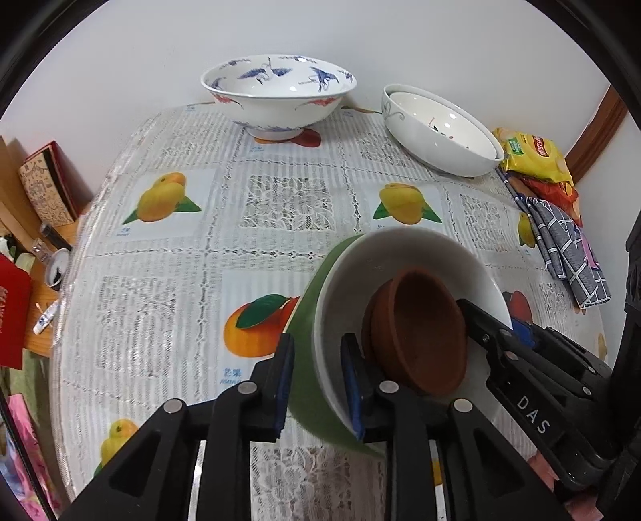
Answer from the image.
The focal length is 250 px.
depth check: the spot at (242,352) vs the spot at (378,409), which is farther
The spot at (242,352).

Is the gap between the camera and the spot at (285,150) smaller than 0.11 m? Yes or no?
No.

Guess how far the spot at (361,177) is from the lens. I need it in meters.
0.251 m.

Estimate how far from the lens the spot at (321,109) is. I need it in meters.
0.208 m.

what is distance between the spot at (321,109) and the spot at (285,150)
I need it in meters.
0.066 m.

